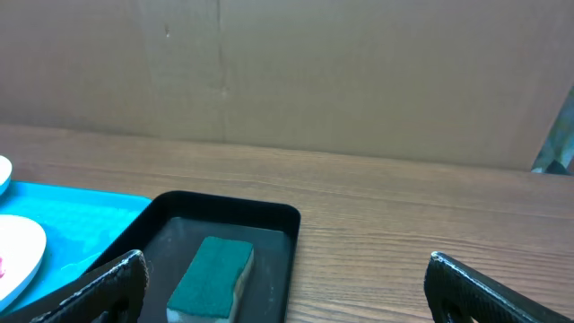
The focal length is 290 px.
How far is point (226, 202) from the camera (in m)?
0.38
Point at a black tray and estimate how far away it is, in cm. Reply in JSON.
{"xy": [186, 216], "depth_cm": 39.4}
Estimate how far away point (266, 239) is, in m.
0.37
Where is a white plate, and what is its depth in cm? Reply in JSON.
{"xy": [22, 234], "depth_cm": 33.9}
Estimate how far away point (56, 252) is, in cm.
32.9
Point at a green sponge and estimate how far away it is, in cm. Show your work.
Location: (206, 296)
Opposite edges: (185, 274), (242, 294)
Size in the image = sqrt((242 - 185)^2 + (294 - 274)^2) = 60 px
Physical size: about 5.7 cm
Distance = focal length * physical size / size in the image = 290 * 5.7 / 60 = 27.6 cm
